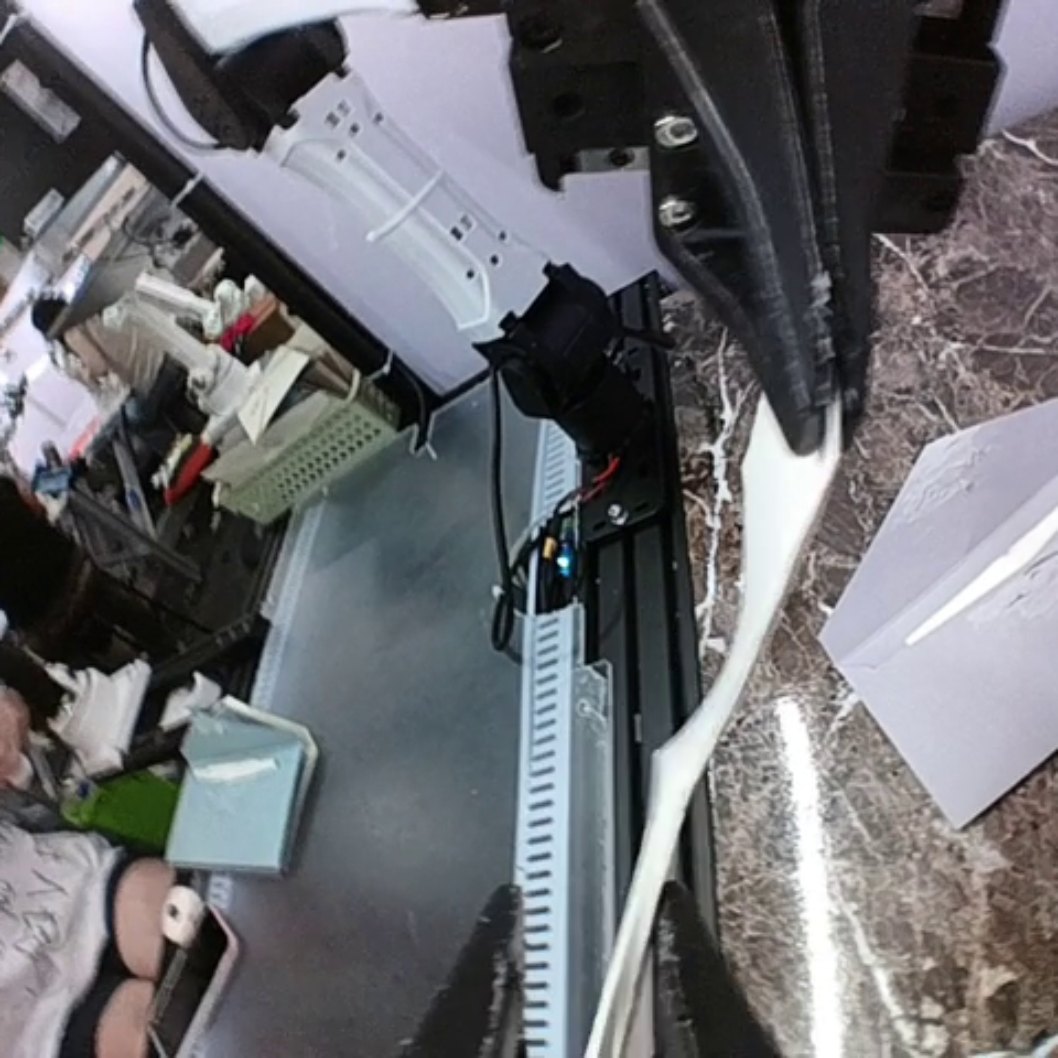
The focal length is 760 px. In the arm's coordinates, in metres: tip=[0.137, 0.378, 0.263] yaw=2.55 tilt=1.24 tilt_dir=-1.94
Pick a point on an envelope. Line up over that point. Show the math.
Envelope: pixel (1054, 541)
Where the gripper would land: (928, 993)
Offset right in the picture ≈ 0.114 m
Offset up in the picture ≈ 0.189 m
Picture right, in the arm's axes = (cos(yaw), sin(yaw)) = (cos(2.55), sin(2.55)) = (-0.830, 0.558)
Picture up, in the arm's axes = (-sin(yaw), cos(yaw)) = (-0.558, -0.830)
Move = offset right × picture right + offset up × picture up = 0.114 × (-0.830, 0.558) + 0.189 × (-0.558, -0.830) = (-0.200, -0.093) m
Goal = tip + move = (0.137, 0.378) + (-0.200, -0.093) = (-0.063, 0.285) m
Length of the move = √((-0.200)² + (-0.093)²) = 0.221 m
Lined up to begin with (within 0.02 m)? 0.221 ≥ 0.02, so no
